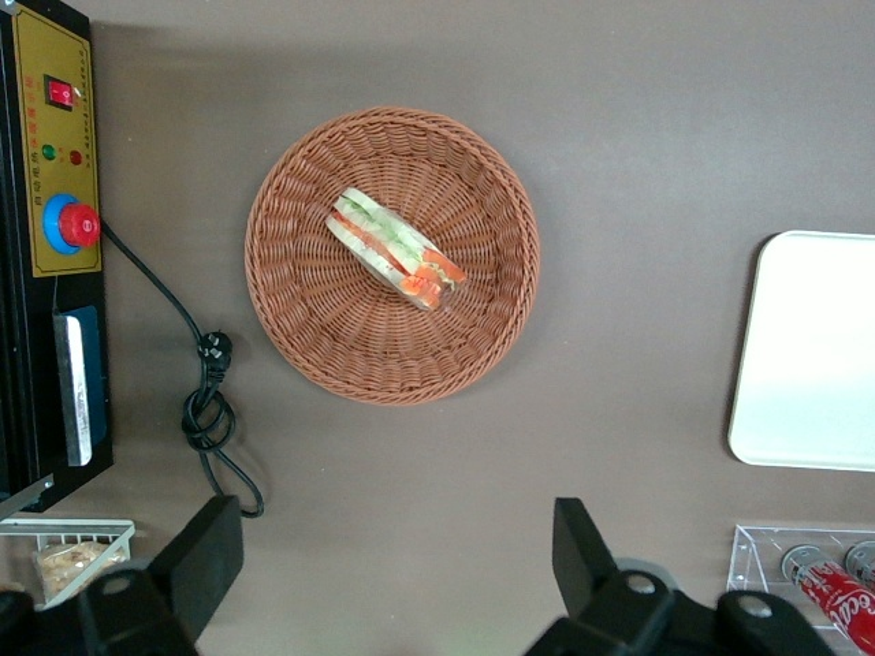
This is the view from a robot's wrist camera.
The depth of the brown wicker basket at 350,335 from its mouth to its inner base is 4.4 centimetres.
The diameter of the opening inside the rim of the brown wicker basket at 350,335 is 27.3 centimetres.
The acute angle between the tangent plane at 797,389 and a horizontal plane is 0 degrees.
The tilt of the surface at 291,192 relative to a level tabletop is 59 degrees.
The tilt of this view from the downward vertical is 10 degrees.
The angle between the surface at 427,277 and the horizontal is 65 degrees.
